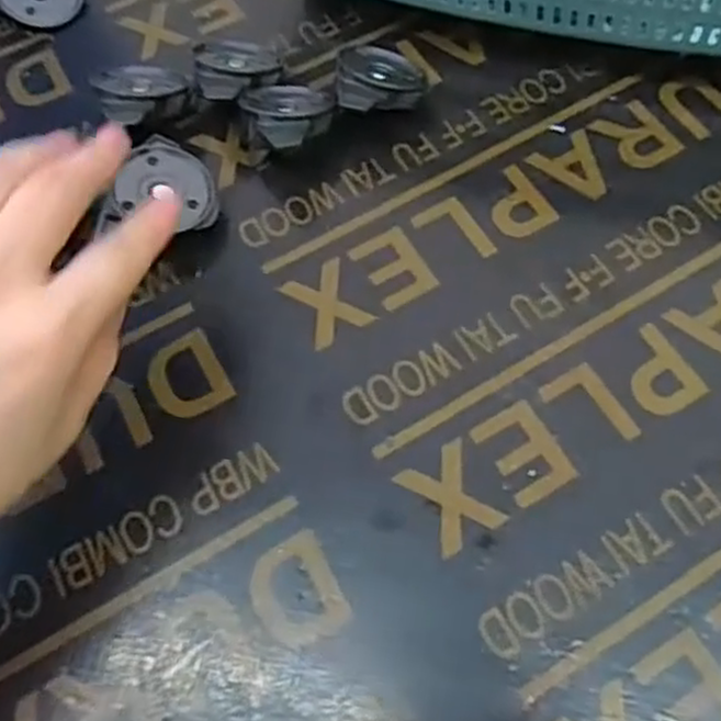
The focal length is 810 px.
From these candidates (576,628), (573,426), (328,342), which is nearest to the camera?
(576,628)

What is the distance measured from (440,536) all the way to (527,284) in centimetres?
11.1

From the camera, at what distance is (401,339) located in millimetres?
329

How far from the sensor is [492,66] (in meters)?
0.390

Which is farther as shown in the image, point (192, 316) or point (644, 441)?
point (192, 316)

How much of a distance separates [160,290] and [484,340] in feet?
0.459

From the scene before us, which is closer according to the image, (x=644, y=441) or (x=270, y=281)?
(x=644, y=441)

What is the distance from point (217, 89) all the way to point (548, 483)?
0.227 m

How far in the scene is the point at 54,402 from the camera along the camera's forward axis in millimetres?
253

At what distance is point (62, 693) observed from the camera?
0.286 m

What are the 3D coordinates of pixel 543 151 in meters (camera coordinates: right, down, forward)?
(0.084, -0.096, 0.362)

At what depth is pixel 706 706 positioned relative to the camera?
0.257 metres

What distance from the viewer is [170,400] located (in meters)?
0.329

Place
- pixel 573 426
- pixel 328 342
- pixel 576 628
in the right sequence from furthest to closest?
pixel 328 342, pixel 573 426, pixel 576 628

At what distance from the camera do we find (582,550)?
0.282 metres

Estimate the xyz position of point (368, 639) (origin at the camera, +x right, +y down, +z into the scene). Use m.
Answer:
(0.003, 0.094, 0.280)

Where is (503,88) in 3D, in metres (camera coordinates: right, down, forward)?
(0.069, -0.132, 0.383)

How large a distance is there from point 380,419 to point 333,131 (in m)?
0.147

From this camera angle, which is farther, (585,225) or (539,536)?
(585,225)

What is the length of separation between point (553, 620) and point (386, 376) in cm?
11.0

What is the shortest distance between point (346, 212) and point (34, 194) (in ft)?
0.474

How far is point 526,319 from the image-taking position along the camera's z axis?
12.83 inches

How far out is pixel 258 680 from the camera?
0.279 metres
